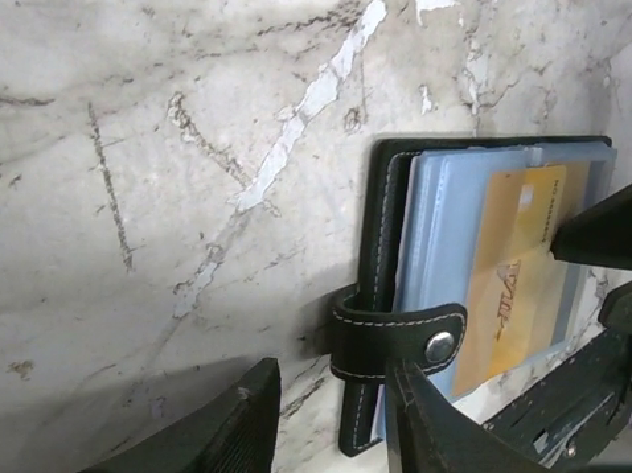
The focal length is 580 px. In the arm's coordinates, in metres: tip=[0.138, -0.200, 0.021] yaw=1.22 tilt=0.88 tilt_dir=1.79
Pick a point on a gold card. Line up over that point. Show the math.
Gold card: at (534, 194)
Spot straight below the gripper: (292, 347)
Gap right in the picture ≈ 0.106 m
Gap up in the picture ≈ 0.026 m
Picture right, in the arm's axes = (cos(yaw), sin(yaw)) = (cos(1.22), sin(1.22)) = (0.344, 0.939)
Picture up, in the arm's axes = (-sin(yaw), cos(yaw)) = (-0.939, 0.344)
Move = gap right × picture right + gap up × picture up = 0.106 × (0.344, 0.939) + 0.026 × (-0.939, 0.344) = (0.012, 0.108) m
Goal = tip + move = (0.138, -0.200) + (0.012, 0.108) = (0.150, -0.092) m
Length of the move = √(0.012² + 0.108²) = 0.109 m
Already lined up (within 0.02 m)? 0.109 ≥ 0.02, so no
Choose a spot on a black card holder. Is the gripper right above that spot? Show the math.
Black card holder: at (376, 333)
Spot straight below the gripper: (292, 347)
Gap right in the picture ≈ 0.015 m
Gap up in the picture ≈ 0.005 m
Picture right, in the arm's axes = (cos(yaw), sin(yaw)) = (cos(1.22), sin(1.22)) = (0.344, 0.939)
Picture up, in the arm's axes = (-sin(yaw), cos(yaw)) = (-0.939, 0.344)
Move = gap right × picture right + gap up × picture up = 0.015 × (0.344, 0.939) + 0.005 × (-0.939, 0.344) = (0.000, 0.016) m
Goal = tip + move = (0.138, -0.200) + (0.000, 0.016) = (0.138, -0.184) m
Length of the move = √(0.000² + 0.016²) = 0.016 m
Lined up (within 0.02 m)? 0.016 < 0.02, so yes
